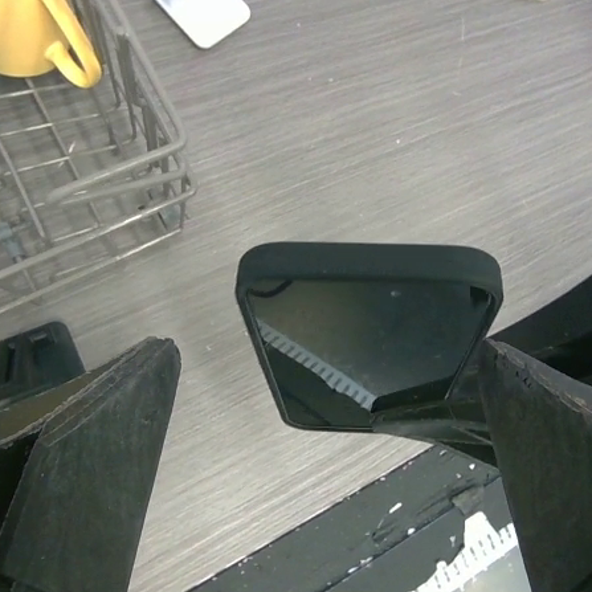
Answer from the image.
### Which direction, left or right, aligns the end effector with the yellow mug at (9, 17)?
That's left.

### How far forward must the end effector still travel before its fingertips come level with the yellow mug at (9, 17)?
About 0.267 metres, forward only.

